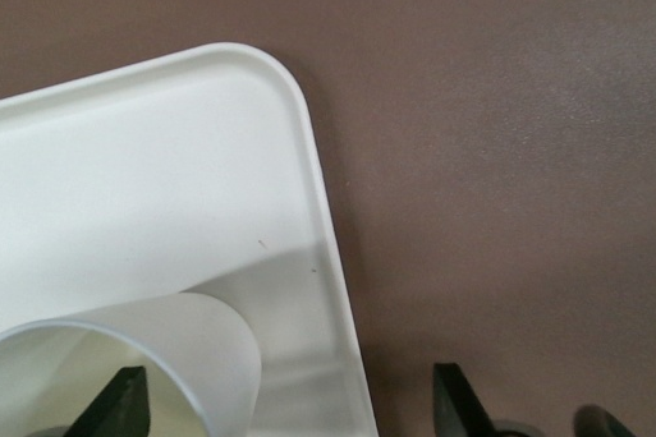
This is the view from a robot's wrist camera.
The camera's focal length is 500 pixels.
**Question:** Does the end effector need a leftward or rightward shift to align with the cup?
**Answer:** left

